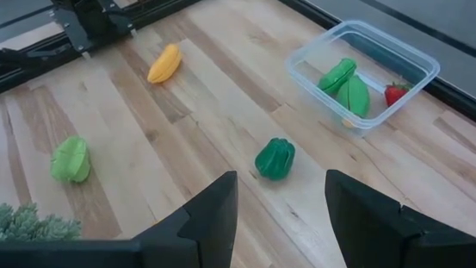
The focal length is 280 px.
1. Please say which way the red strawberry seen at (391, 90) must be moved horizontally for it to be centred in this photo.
left
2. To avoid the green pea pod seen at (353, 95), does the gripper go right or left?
left
